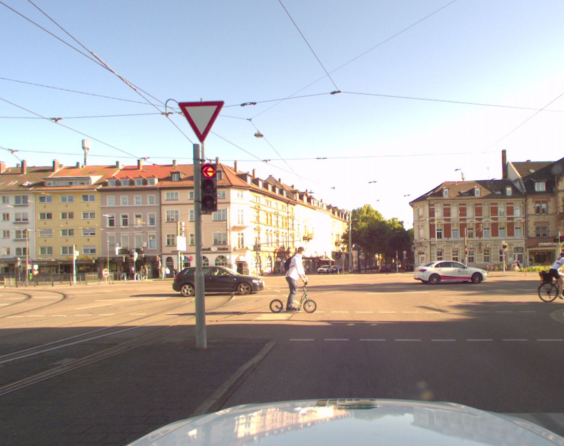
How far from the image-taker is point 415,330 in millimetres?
7344

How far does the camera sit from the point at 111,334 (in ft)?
27.4

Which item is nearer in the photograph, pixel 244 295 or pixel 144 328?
pixel 144 328

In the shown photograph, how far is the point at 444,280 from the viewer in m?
20.7

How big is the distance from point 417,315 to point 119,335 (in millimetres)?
7110

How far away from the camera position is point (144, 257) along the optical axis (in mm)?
61685

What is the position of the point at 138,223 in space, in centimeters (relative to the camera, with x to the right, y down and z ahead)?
(-2403, 49, 6865)

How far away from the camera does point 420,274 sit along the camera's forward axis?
20729 millimetres

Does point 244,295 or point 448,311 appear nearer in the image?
point 448,311

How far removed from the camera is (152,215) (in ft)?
208

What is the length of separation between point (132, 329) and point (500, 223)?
58.0 m

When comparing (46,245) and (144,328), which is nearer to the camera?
(144,328)

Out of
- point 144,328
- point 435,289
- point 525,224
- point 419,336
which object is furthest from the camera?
point 525,224

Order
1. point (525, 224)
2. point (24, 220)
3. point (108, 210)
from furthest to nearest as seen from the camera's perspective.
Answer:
point (24, 220)
point (108, 210)
point (525, 224)

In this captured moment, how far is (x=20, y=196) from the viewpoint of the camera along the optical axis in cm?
6734

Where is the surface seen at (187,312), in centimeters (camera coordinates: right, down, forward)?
(-280, 274, 1158)

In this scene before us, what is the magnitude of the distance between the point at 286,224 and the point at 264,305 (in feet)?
204

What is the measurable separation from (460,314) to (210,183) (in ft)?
24.0

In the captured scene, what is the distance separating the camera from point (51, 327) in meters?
9.68

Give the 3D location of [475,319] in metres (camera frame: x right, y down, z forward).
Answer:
(5.02, 2.42, 8.50)

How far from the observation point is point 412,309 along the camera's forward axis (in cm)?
1061

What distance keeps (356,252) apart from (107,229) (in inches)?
1619

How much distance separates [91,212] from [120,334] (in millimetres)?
62692
